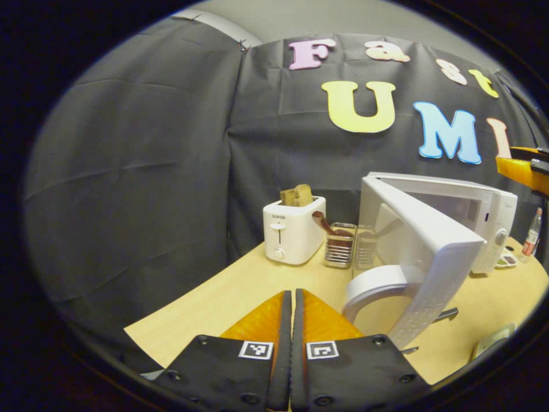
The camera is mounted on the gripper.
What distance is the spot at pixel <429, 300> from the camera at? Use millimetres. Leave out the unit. 67
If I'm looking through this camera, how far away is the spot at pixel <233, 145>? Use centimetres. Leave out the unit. 87.5
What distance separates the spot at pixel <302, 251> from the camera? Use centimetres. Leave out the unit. 47.9
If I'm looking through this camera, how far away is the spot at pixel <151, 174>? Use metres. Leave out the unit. 0.556
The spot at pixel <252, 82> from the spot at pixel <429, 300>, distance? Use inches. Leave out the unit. 45.9
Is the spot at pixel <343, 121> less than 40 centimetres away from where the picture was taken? No.
